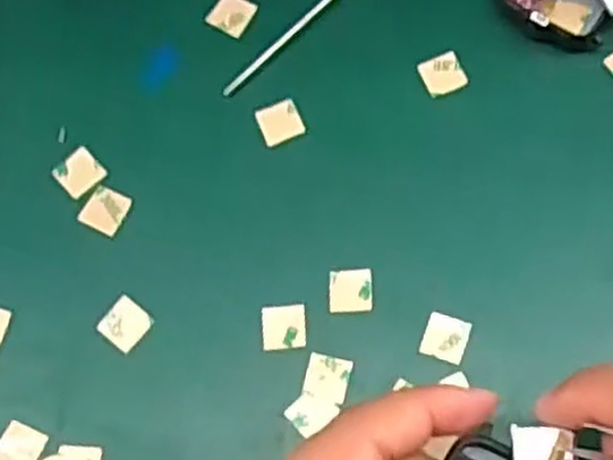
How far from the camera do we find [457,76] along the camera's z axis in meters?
0.327

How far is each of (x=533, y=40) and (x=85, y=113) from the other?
17.6 cm

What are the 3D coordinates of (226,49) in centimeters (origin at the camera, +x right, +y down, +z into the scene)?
(-3.0, -7.0, 34.8)

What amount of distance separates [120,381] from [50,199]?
75mm

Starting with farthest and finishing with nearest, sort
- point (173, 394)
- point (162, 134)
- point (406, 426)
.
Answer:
point (162, 134)
point (173, 394)
point (406, 426)

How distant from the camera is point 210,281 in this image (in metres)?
0.319

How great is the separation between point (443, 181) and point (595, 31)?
0.271 ft

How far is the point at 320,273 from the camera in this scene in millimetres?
311

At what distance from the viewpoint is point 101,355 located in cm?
31.5

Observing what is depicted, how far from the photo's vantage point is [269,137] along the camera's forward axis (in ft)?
1.087

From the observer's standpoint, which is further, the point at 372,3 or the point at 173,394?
the point at 372,3

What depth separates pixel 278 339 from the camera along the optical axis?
12.09 inches

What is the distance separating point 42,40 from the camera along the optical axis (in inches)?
14.21

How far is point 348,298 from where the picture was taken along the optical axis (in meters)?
0.306

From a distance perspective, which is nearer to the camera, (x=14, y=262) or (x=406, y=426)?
(x=406, y=426)

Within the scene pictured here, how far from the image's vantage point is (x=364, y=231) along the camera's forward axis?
1.030 ft

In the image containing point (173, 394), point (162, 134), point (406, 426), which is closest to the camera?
point (406, 426)

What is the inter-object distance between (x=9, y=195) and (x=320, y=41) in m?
0.131

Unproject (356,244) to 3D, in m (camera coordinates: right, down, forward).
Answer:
(0.019, 0.005, 0.313)

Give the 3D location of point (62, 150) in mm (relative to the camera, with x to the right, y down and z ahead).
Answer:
(-91, -30, 344)

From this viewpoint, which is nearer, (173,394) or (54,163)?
(173,394)

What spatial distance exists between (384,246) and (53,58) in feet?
0.502
